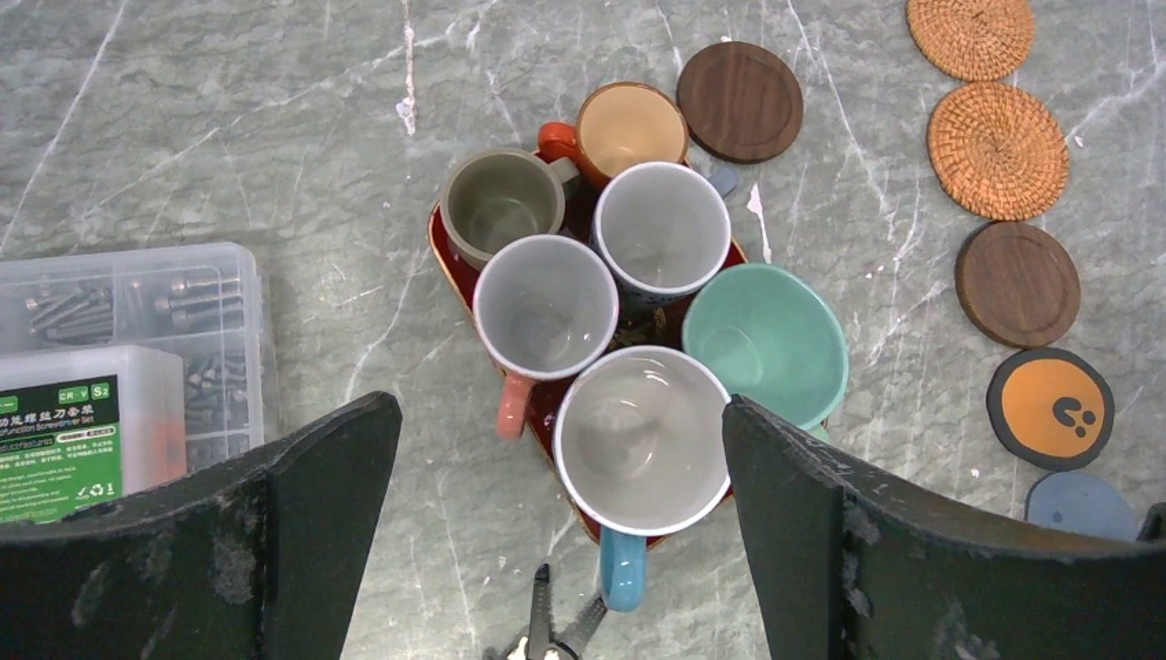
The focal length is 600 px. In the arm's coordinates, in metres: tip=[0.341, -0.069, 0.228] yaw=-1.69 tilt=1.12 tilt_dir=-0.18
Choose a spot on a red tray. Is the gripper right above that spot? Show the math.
Red tray: pixel (653, 329)
Where the gripper would land: (528, 441)
Gap right in the image ≈ 0.074 m
Gap up in the image ≈ 0.068 m
Image right, in the arm's axes = (cos(yaw), sin(yaw)) = (cos(-1.69), sin(-1.69)) = (-0.119, -0.993)
Image up, in the arm's axes = (-sin(yaw), cos(yaw)) = (0.993, -0.119)
Move = gap right × image right + gap up × image up = 0.074 × (-0.119, -0.993) + 0.068 × (0.993, -0.119) = (0.059, -0.082) m
New position = tip + move = (0.341, -0.069) + (0.059, -0.082) = (0.400, -0.151) m
Distance to move = √(0.059² + (-0.082)²) = 0.101 m
Lined up (within 0.02 m)? 0.101 ≥ 0.02, so no
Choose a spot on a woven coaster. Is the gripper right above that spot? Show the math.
Woven coaster: pixel (997, 147)
Where the gripper would land: (528, 441)
Gap right in the image ≈ 0.329 m
Gap up in the image ≈ 0.212 m
Image right, in the arm's axes = (cos(yaw), sin(yaw)) = (cos(-1.69), sin(-1.69)) = (-0.119, -0.993)
Image up, in the arm's axes = (-sin(yaw), cos(yaw)) = (0.993, -0.119)
Move = gap right × image right + gap up × image up = 0.329 × (-0.119, -0.993) + 0.212 × (0.993, -0.119) = (0.171, -0.352) m
New position = tip + move = (0.341, -0.069) + (0.171, -0.352) = (0.512, -0.421) m
Distance to move = √(0.171² + (-0.352)²) = 0.391 m
Lined up (within 0.02 m)? 0.391 ≥ 0.02, so no
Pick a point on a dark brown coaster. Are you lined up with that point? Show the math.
Dark brown coaster: pixel (739, 90)
Where the gripper would land: (528, 441)
Gap right in the image ≈ 0.137 m
Gap up in the image ≈ 0.239 m
Image right, in the arm's axes = (cos(yaw), sin(yaw)) = (cos(-1.69), sin(-1.69)) = (-0.119, -0.993)
Image up, in the arm's axes = (-sin(yaw), cos(yaw)) = (0.993, -0.119)
Move = gap right × image right + gap up × image up = 0.137 × (-0.119, -0.993) + 0.239 × (0.993, -0.119) = (0.221, -0.164) m
New position = tip + move = (0.341, -0.069) + (0.221, -0.164) = (0.562, -0.233) m
Distance to move = √(0.221² + (-0.164)²) = 0.275 m
Lined up (within 0.02 m)? 0.275 ≥ 0.02, so no
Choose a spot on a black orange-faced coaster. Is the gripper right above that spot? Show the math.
Black orange-faced coaster: pixel (1051, 398)
Where the gripper would land: (528, 441)
Gap right in the image ≈ 0.351 m
Gap up in the image ≈ 0.033 m
Image right, in the arm's axes = (cos(yaw), sin(yaw)) = (cos(-1.69), sin(-1.69)) = (-0.119, -0.993)
Image up, in the arm's axes = (-sin(yaw), cos(yaw)) = (0.993, -0.119)
Move = gap right × image right + gap up × image up = 0.351 × (-0.119, -0.993) + 0.033 × (0.993, -0.119) = (-0.009, -0.352) m
New position = tip + move = (0.341, -0.069) + (-0.009, -0.352) = (0.332, -0.421) m
Distance to move = √((-0.009)² + (-0.352)²) = 0.352 m
Lined up (within 0.02 m)? 0.352 ≥ 0.02, so no
